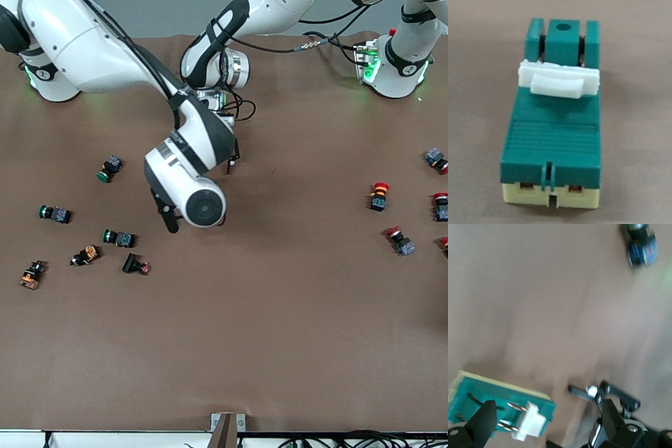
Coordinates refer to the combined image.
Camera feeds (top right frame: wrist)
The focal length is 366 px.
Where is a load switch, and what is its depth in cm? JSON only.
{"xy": [554, 135], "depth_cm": 16.5}
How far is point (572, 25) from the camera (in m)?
0.208
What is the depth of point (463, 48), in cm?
28.2
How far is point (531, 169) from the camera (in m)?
0.153
